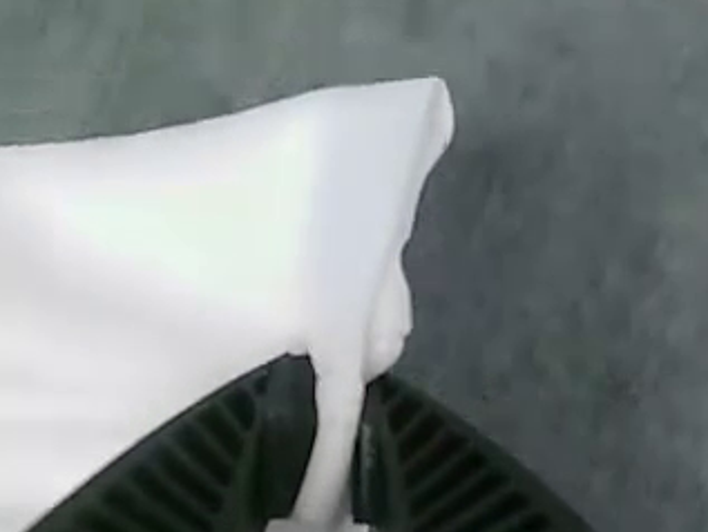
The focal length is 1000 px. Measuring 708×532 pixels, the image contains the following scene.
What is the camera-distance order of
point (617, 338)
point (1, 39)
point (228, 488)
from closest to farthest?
point (228, 488) → point (1, 39) → point (617, 338)

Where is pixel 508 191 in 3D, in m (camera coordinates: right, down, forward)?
(0.038, -0.018, 0.245)

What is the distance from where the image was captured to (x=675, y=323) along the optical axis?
251 mm

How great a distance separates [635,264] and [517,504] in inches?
6.20

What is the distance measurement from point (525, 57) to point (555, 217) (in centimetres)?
4.3

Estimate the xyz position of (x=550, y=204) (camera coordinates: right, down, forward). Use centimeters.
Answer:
(4.9, -1.5, 24.8)

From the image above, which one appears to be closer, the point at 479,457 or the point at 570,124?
the point at 479,457

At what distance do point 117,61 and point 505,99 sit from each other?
9.5 centimetres

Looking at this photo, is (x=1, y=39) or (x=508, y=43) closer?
(x=1, y=39)

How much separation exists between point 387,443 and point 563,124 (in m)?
0.157

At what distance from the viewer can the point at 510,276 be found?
0.787 feet

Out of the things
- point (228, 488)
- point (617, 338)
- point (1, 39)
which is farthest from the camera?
point (617, 338)

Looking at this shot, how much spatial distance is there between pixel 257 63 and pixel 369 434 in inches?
5.18

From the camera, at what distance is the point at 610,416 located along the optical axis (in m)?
0.239

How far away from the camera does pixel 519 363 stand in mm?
235

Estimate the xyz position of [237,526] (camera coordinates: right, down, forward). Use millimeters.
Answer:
(-12, 27, 105)

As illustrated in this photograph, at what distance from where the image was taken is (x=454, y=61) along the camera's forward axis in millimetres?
250

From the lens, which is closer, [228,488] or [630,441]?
[228,488]

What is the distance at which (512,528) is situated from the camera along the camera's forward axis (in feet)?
0.333

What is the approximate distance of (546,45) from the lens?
0.259 meters

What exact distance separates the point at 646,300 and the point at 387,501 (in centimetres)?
15.6

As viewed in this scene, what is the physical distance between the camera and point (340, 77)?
0.785ft

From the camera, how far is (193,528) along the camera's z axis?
0.334ft
